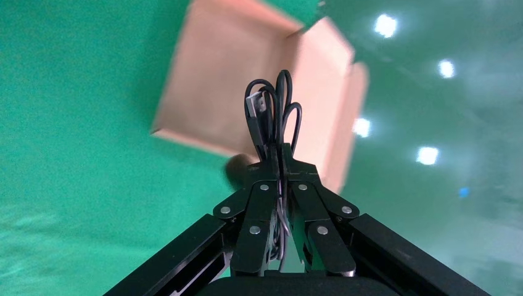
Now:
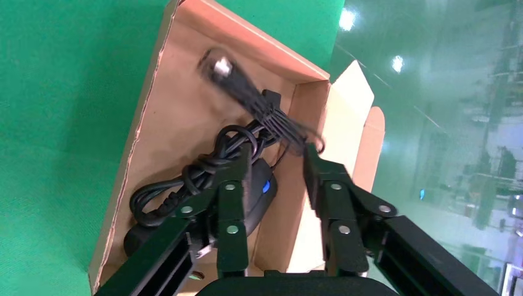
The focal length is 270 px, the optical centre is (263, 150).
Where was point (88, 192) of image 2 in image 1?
[152, 85]
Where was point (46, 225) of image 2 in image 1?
[132, 99]
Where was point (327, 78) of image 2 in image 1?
[299, 29]
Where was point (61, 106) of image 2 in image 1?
[141, 36]
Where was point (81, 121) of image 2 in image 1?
[150, 45]
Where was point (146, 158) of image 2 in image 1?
[184, 72]
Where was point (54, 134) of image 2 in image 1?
[137, 51]
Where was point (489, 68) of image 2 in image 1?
out of view
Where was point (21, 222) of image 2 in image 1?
[121, 95]
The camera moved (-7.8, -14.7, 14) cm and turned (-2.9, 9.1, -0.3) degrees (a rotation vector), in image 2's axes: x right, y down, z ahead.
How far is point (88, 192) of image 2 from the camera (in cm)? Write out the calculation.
Same point in image 1: (152, 85)
Lens distortion: small
With the camera's turn undone = (152, 85) rotated by (2.9, -9.1, 0.3) degrees = (96, 63)
Disparity in y = 63 - 192 = -129 px
Pixels from centre = 63 - 150 = -87 px
Depth = (focal length * move down - pixels from centre * move ahead) / disparity = (270 * (-14.7) - (-87) * 14) / (-129) = (-3969 - (-1218)) / (-129) = -2751 / (-129) = 21.3 cm
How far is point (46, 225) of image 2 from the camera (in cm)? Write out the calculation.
Same point in image 1: (132, 99)
Lens distortion: small
With the camera's turn undone = (132, 99) rotated by (2.9, -9.1, 0.3) degrees = (72, 78)
Disparity in y = 78 - 225 = -147 px
Pixels from centre = 78 - 150 = -72 px
Depth = (focal length * move down - pixels from centre * move ahead) / disparity = (270 * (-14.7) - (-72) * 14) / (-147) = (-3969 - (-1008)) / (-147) = -2961 / (-147) = 20.1 cm
